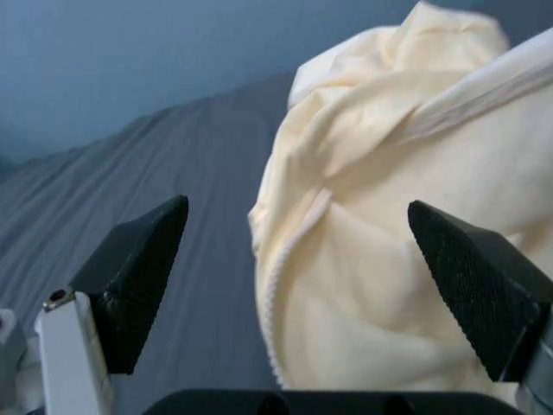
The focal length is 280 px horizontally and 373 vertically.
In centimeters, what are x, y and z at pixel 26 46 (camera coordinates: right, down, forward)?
(-54.7, -26.8, 61.0)

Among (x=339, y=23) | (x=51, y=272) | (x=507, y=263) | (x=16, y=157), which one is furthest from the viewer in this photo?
(x=16, y=157)

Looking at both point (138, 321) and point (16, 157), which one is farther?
point (16, 157)

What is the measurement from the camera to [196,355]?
0.23 m

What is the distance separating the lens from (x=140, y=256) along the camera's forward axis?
86mm

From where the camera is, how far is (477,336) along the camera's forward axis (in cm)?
8.4

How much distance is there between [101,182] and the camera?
1.521ft

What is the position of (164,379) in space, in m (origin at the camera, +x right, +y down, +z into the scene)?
(-0.091, 0.105, 0.229)

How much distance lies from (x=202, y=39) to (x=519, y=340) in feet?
2.02

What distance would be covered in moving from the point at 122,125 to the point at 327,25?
516 millimetres

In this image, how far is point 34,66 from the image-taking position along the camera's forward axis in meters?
0.63

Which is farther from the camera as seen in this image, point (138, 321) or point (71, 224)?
point (71, 224)

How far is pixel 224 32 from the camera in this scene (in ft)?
1.85

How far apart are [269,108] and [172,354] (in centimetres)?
31.4

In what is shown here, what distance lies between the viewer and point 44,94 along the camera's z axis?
666mm

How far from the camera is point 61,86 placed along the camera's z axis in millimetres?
652

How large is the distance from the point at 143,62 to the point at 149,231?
2.033 feet
